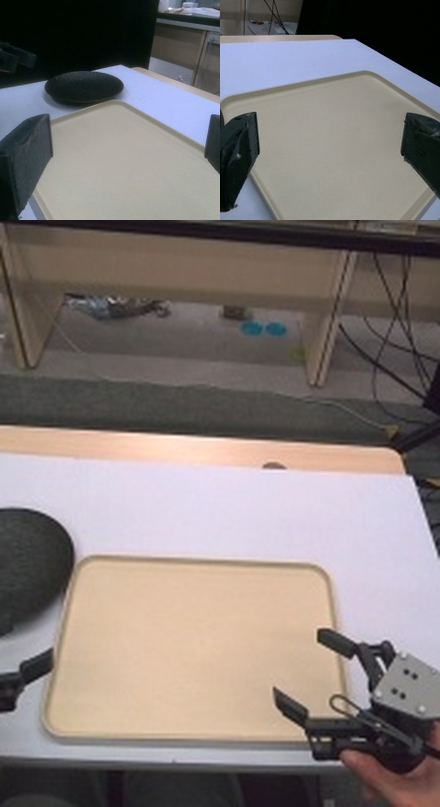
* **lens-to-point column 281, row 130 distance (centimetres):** 28
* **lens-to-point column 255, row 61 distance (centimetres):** 41
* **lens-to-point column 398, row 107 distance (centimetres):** 43
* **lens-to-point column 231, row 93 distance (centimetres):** 31
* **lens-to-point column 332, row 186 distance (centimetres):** 23
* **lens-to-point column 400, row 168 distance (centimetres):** 29
